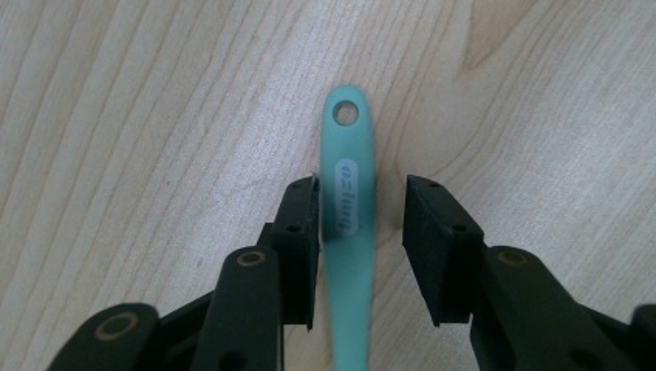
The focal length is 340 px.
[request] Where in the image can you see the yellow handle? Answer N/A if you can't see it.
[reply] N/A
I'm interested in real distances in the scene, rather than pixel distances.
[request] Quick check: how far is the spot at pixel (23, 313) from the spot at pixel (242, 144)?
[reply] 10.3 cm
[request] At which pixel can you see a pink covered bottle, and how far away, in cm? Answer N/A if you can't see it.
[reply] N/A
